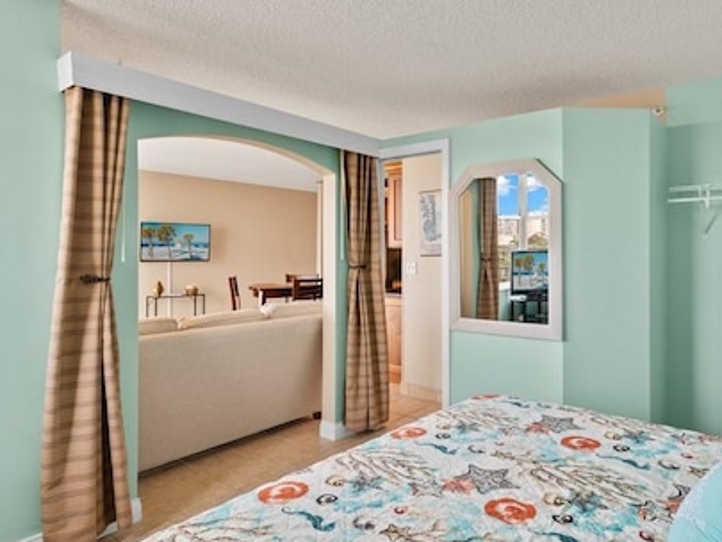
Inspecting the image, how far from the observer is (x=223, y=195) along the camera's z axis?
857 cm

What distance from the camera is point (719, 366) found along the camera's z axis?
10.1 ft

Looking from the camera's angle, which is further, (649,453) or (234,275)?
(234,275)

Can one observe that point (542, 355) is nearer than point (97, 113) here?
No

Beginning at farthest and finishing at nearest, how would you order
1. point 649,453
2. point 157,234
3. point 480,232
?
point 157,234
point 480,232
point 649,453

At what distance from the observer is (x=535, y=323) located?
3.30 metres

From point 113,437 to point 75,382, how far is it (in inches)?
12.5

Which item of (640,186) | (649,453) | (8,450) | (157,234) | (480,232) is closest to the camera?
(649,453)

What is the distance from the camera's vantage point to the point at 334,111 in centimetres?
416

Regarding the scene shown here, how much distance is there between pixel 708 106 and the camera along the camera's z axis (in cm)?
308

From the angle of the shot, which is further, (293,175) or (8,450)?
(293,175)

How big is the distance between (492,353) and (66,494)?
2504mm

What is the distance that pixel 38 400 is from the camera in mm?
2422

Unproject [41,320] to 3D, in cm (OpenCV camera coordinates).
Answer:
(-140, 21, 242)

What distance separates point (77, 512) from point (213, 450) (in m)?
1.28

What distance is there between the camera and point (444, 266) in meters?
3.74

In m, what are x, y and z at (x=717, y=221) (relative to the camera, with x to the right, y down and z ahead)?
(2.28, -0.31, 3.05)

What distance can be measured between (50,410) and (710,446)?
271 cm

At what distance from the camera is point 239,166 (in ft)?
23.9

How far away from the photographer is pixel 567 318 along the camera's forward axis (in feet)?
10.3

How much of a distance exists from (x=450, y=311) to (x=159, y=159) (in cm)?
494

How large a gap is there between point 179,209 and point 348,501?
7.29 metres

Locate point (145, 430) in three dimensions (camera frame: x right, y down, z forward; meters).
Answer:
(-1.29, 0.96, 3.27)
